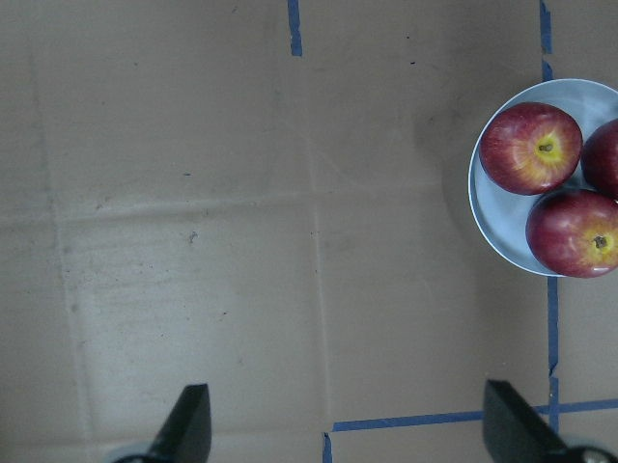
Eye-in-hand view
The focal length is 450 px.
**Would pushing the dark apple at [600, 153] toward the gripper mean moving it leftward in the camera's view?
A. yes B. no**
A

**Coming at the dark apple from the side nearest the gripper: is that from the left or right in the image?
A. right B. left**
B

